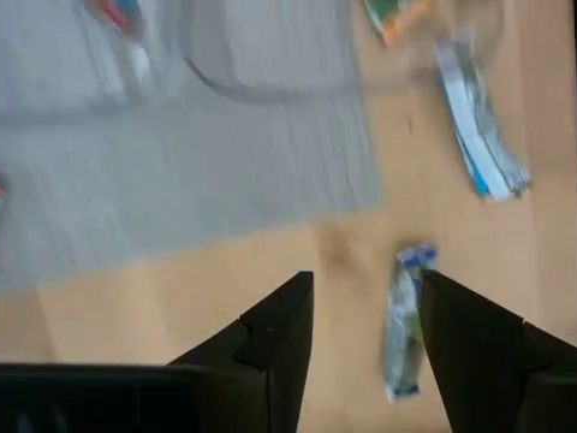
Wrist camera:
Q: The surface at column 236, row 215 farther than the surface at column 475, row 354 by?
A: 25.1 cm.
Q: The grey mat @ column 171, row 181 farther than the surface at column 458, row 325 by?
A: 24.1 cm.
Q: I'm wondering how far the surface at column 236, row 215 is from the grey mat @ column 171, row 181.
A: 5.8 cm.
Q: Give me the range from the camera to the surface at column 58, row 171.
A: 31.6 cm.
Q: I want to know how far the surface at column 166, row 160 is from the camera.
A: 31.4 cm.
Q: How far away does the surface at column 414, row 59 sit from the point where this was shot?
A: 29.9 cm.
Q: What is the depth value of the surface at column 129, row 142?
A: 31.2 cm.
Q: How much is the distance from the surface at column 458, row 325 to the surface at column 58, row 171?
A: 32.6 cm.
